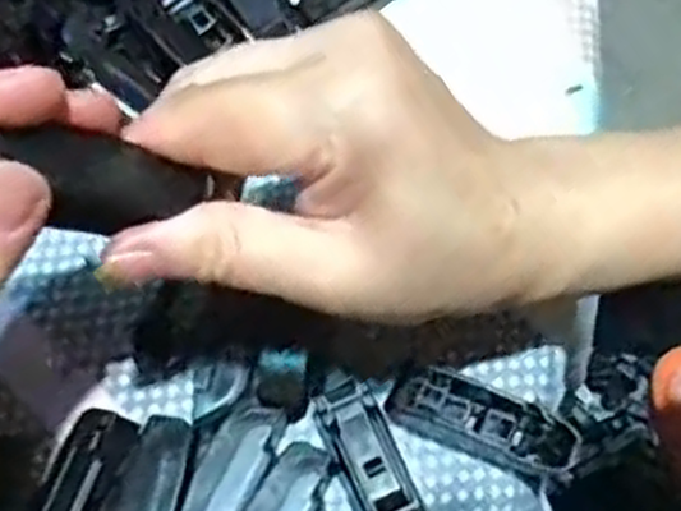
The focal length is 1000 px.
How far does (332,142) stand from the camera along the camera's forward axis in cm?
22.3

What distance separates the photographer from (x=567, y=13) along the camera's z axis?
36.0 centimetres

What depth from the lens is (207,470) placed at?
0.286 metres

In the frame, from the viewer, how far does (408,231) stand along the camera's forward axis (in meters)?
0.231

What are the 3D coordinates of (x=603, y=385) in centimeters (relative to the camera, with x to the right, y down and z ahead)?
(29.1, 14.3, 108.3)

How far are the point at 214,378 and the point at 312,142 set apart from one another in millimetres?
101

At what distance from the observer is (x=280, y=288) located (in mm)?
238

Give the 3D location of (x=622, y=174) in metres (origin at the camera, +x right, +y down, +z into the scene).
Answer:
(0.077, -0.022, 0.266)

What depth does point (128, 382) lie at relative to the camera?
0.316 metres

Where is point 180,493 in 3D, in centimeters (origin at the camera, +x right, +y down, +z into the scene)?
(-4.3, 6.6, 28.4)

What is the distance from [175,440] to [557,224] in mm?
124

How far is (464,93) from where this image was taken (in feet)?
1.197

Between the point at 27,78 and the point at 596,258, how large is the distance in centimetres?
14.1

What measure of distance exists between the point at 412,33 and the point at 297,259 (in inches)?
6.60

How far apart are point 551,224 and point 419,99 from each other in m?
0.050

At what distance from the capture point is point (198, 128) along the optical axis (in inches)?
8.99

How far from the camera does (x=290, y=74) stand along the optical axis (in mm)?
228

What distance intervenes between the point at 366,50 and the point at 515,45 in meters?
0.147
